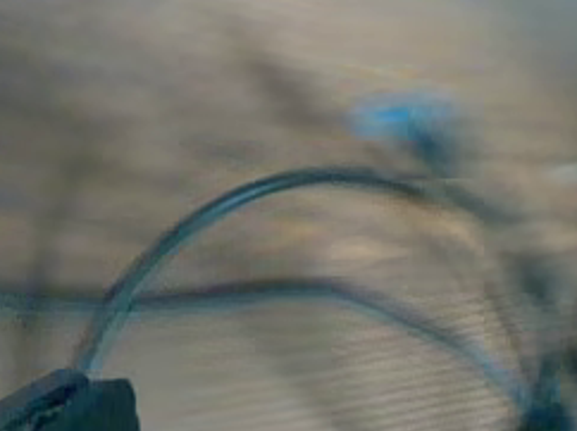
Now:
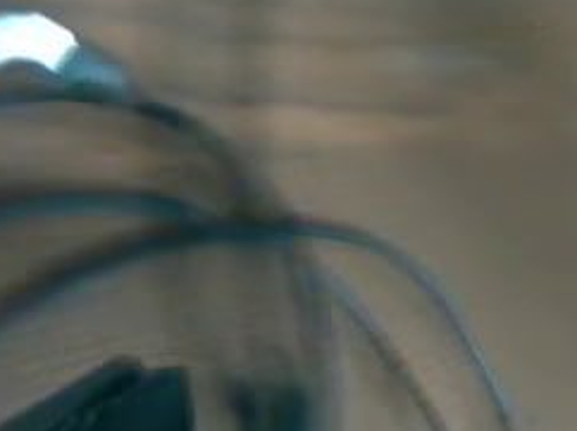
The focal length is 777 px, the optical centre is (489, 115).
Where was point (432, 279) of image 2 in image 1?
out of view
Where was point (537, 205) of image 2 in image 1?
out of view
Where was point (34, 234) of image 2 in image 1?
[292, 305]
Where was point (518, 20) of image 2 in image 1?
out of view
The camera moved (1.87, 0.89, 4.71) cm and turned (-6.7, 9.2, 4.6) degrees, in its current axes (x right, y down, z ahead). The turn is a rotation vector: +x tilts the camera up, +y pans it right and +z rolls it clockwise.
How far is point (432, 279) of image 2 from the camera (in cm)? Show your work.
In image 1: out of view, so can't triangulate
Depth by eye ~ 31.6 cm
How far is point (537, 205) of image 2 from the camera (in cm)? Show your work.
In image 1: out of view, so can't triangulate
Depth by eye ~ 39.4 cm
